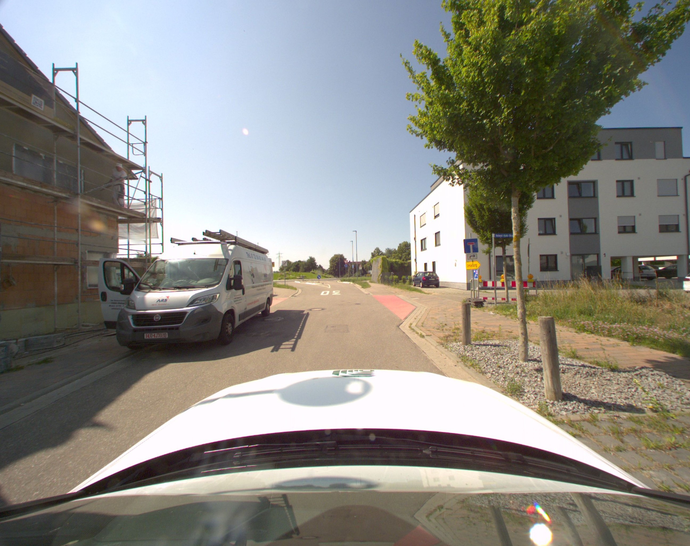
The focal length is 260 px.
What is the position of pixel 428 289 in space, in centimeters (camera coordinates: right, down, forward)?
(623, 145, 2052)

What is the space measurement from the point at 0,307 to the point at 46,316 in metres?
2.47

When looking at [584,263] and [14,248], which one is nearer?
[14,248]

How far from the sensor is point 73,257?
792cm

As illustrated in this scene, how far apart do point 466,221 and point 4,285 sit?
1586cm

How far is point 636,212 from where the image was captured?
20361 mm

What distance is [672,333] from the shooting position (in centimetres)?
438

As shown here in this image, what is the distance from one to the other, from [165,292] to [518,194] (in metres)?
6.82

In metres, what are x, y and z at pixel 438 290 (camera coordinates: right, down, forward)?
(6.78, 1.43, 19.74)

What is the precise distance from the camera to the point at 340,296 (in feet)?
55.1

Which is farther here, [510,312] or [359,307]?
[359,307]

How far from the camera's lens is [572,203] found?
66.4 ft

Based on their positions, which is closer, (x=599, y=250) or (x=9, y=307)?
(x=9, y=307)

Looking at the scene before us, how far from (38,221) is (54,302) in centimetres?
252

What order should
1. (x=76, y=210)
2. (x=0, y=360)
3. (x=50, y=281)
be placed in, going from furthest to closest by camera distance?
(x=76, y=210) → (x=50, y=281) → (x=0, y=360)

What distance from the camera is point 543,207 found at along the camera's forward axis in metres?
20.2

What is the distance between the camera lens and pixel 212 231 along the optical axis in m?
6.23

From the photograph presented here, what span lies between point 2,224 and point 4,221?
99 mm

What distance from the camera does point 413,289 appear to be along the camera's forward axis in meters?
20.6

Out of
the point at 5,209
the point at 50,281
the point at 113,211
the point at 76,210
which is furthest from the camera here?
the point at 113,211

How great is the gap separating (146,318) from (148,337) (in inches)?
14.7

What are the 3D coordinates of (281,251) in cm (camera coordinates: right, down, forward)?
(-797, -233, 3025)

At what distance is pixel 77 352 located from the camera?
520 centimetres
